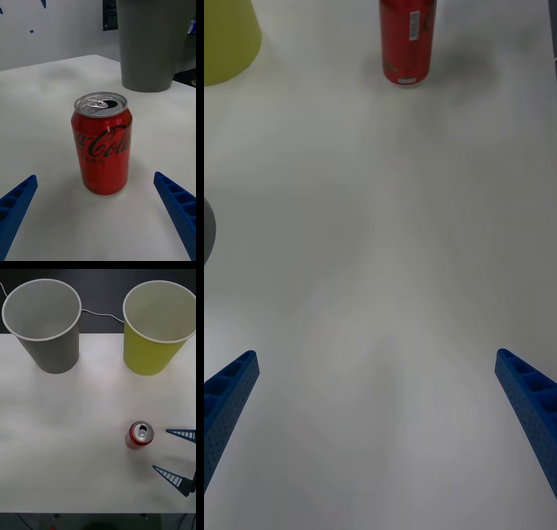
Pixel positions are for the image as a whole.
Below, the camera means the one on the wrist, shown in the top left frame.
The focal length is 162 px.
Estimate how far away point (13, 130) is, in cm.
35.6
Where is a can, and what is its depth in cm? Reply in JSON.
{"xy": [102, 142], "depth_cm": 15.6}
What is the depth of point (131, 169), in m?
0.249
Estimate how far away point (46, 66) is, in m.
0.808
